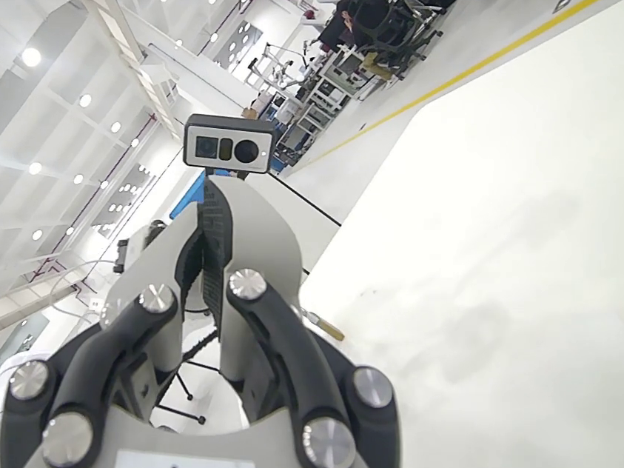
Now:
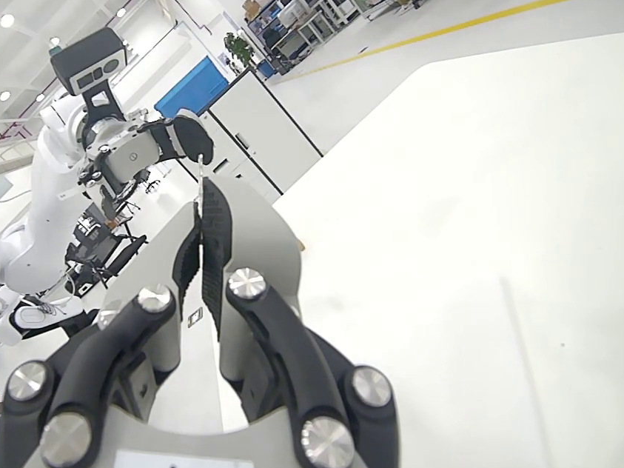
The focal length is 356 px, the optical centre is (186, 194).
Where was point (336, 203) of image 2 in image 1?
[368, 265]
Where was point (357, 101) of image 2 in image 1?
[374, 173]
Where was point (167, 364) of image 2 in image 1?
on the gripper
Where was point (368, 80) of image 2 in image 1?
[380, 151]
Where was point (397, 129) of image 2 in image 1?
[411, 172]
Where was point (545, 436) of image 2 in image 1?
out of view
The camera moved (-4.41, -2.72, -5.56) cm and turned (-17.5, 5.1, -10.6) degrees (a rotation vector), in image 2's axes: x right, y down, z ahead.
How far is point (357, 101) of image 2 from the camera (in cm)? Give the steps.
Match in image 1: (374, 173)
Lens distortion: small
Without the rotation = (374, 173) rotated by (17.5, -5.1, 10.6) degrees = (354, 96)
Shift in y = 96 - 101 = -5 px, too small to triangulate
Depth by eye ≈ 301.3 cm
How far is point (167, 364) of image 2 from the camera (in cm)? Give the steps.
Match in image 1: it moves with the camera, so can't triangulate
Depth by eye ≈ 8.9 cm
